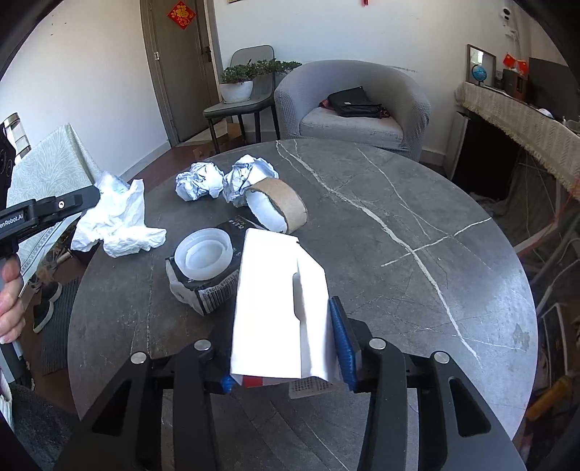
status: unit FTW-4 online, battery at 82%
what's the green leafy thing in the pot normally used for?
it's a potted plant, usually kept to decorate a room.
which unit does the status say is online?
FTW-4
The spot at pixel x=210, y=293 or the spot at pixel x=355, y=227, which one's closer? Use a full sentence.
In the depth comparison of the spot at pixel x=355, y=227 and the spot at pixel x=210, y=293, the closer one is the spot at pixel x=210, y=293.
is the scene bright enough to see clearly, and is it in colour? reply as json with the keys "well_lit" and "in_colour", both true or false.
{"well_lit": true, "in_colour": true}
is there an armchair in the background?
yes, there is
